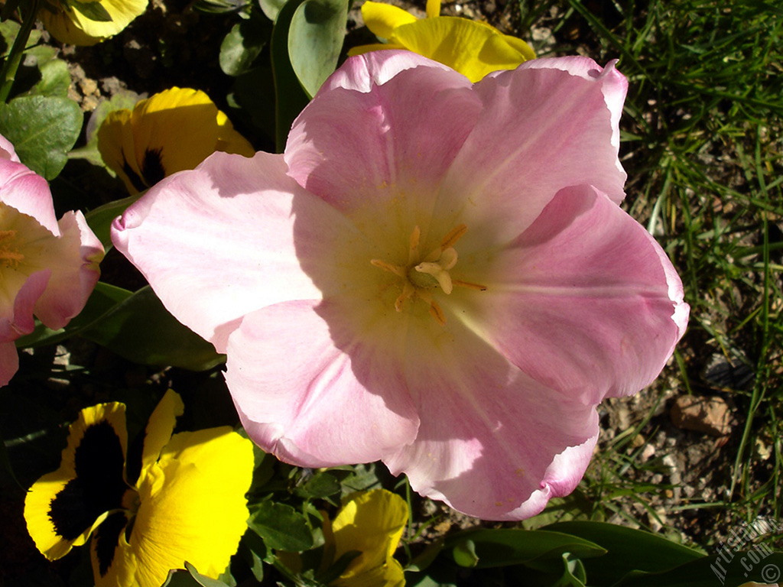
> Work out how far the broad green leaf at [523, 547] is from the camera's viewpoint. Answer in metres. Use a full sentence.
The estimated depth of the broad green leaf at [523, 547] from the camera is 0.275 m.
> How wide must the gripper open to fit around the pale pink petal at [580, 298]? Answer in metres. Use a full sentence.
For the pale pink petal at [580, 298], the width is 0.040 m.
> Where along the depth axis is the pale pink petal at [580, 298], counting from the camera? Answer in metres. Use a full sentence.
The range from the camera to the pale pink petal at [580, 298] is 0.220 m.
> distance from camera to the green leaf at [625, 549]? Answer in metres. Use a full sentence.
From where the picture was taken, the green leaf at [625, 549] is about 0.277 m away.
